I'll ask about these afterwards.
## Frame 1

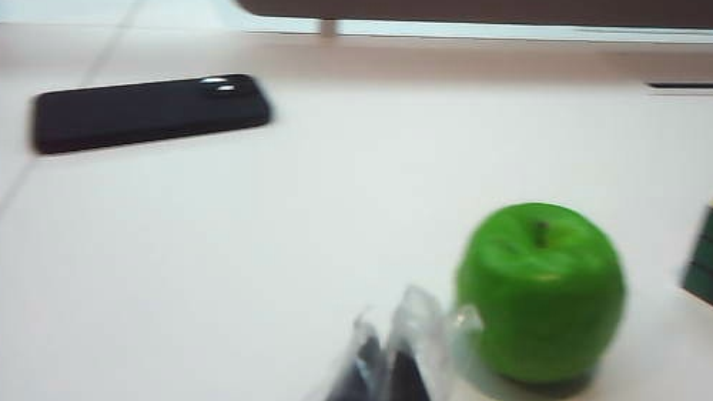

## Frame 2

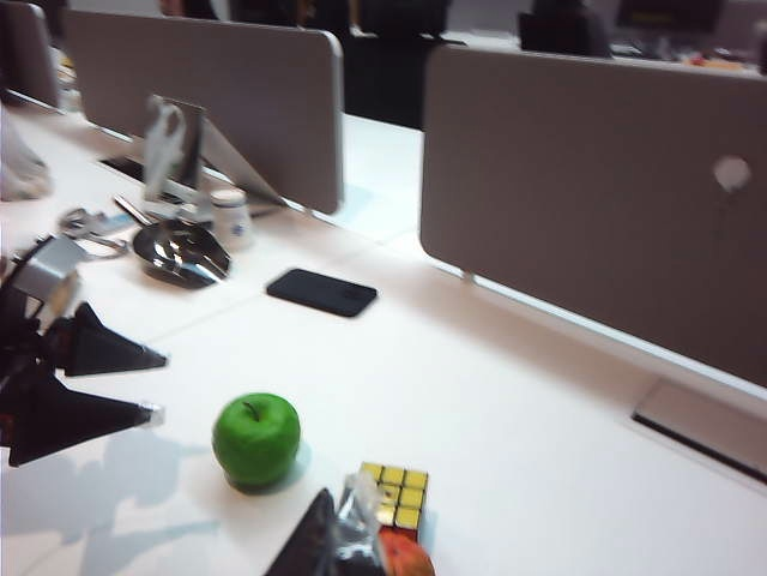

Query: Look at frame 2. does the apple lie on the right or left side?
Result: left
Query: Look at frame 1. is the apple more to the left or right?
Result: right
